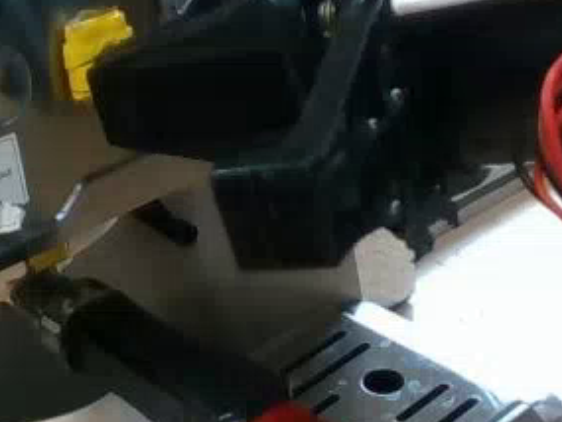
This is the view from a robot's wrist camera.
From where this photo was taken, how far away is the metal holder @ (168,377) in centimetres? Leave out the unit.
Answer: 30.6
From where this photo was taken, how far away is the spot at (381,0) in centimetres? Leave out the unit.
Answer: 25.8
From where this photo was taken, how far away is the spot at (190,174) in centimetres? Leave out the unit.
Answer: 35.2
From where this photo was taken, how far away is the spot at (401,140) in centimetres? Leave out the unit.
Answer: 25.7
From where this photo was taken, how far away is the spot at (525,34) in centimetres? Leave out the unit.
Answer: 25.6
From where this photo was taken, how far away is the spot at (148,389) in centimetres? Leave out the unit.
Answer: 31.1
Estimate the real-world distance between the metal holder @ (168,377) and the spot at (269,377). Measure in centimetres. Leave out the unit.
Answer: 2.6
